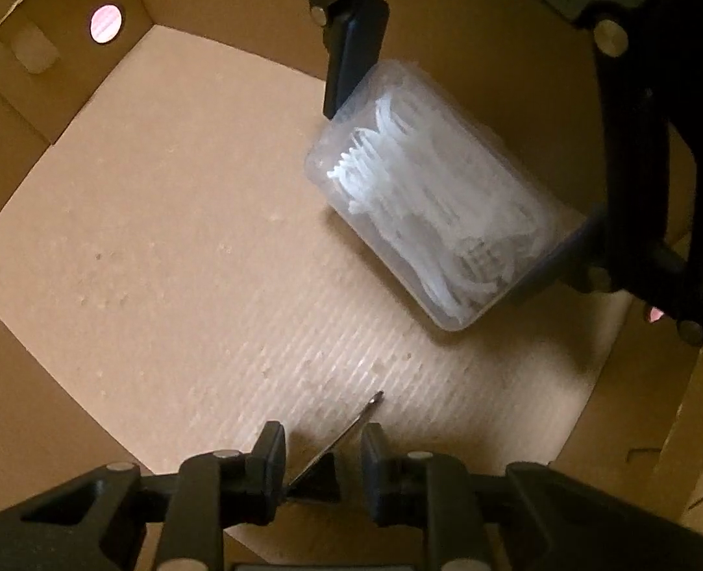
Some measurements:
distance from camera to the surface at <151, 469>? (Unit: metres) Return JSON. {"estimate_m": 0.187}
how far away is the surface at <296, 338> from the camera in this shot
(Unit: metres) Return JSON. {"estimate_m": 0.199}
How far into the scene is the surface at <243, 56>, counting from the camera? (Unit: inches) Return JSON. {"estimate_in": 9.7}
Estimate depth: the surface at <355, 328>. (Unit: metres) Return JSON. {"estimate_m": 0.199}
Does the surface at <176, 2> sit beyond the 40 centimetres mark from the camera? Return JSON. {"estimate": false}
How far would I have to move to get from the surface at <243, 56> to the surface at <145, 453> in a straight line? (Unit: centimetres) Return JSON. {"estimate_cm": 21.2}
